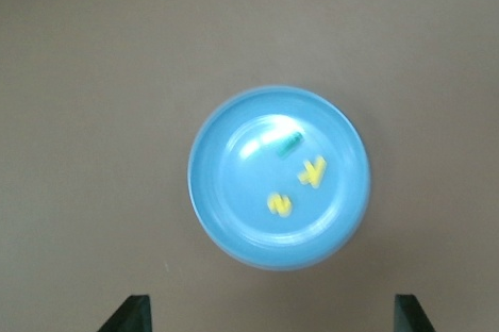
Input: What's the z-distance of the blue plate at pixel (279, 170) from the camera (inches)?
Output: 18.3 inches
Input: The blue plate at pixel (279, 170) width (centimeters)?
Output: 19.4 centimeters
